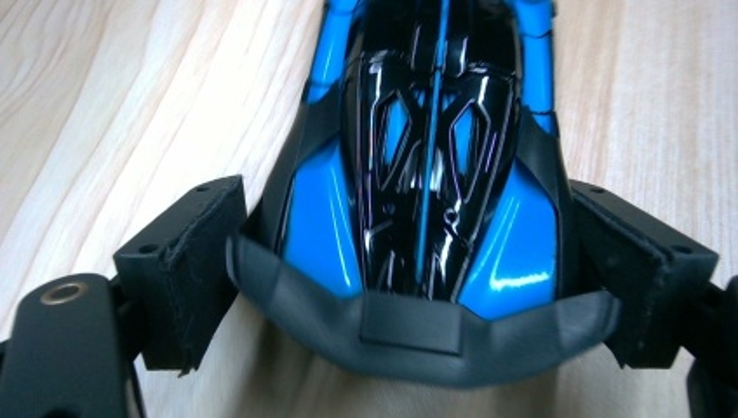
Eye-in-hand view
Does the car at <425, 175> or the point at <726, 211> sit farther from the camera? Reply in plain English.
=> The point at <726, 211> is further away.
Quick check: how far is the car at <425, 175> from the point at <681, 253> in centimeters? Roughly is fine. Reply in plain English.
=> Just about 5 centimetres.
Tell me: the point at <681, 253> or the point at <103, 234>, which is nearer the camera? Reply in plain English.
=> That would be the point at <681, 253>.
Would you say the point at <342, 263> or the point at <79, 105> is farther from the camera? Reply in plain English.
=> The point at <79, 105> is more distant.
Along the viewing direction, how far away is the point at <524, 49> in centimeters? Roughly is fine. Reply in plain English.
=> Looks like 9 centimetres.
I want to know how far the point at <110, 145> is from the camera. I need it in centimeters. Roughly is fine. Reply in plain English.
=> 11 centimetres from the camera.
